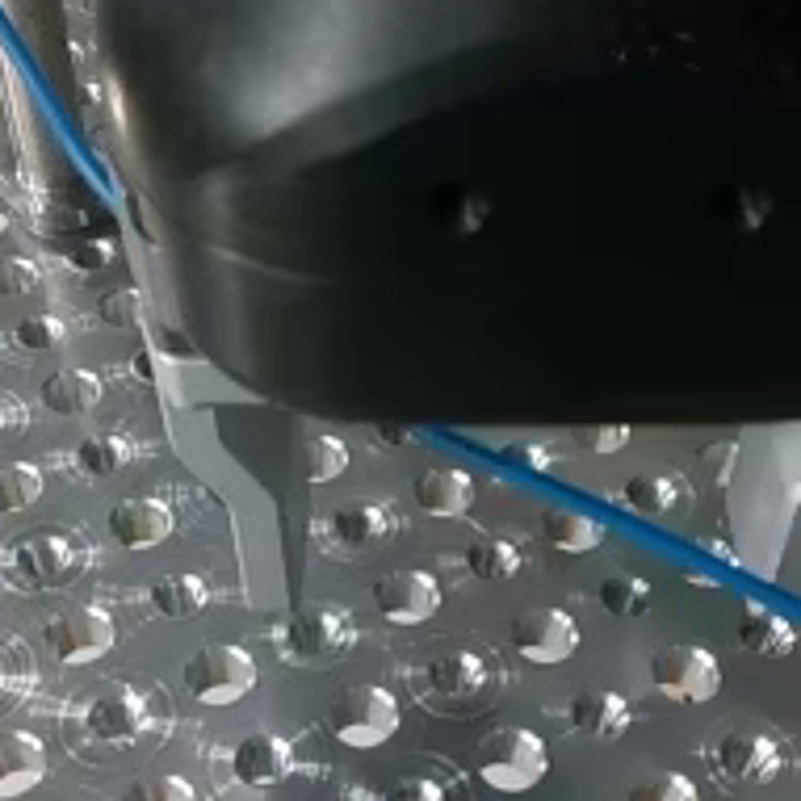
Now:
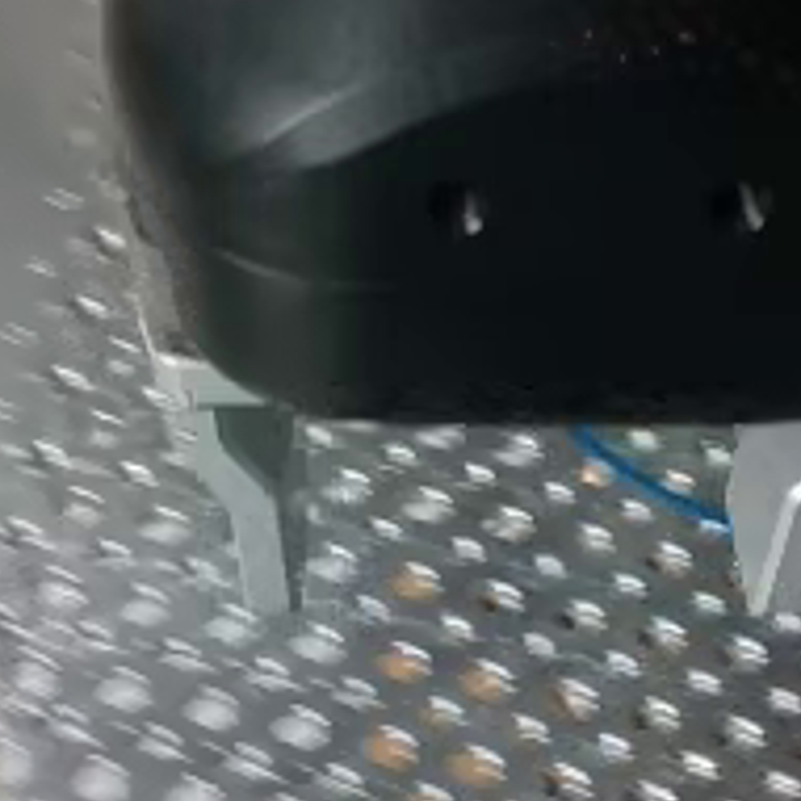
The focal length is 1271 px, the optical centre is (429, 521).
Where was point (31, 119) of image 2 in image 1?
out of view
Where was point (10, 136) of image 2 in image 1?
out of view
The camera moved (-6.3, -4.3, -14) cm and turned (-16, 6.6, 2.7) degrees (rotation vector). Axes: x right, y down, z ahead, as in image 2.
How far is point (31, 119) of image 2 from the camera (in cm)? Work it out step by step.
Same point in image 1: out of view, so can't triangulate
Depth ≈ 33.3 cm
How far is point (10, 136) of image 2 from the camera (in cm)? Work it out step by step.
Same point in image 1: out of view, so can't triangulate
Depth ≈ 33.1 cm
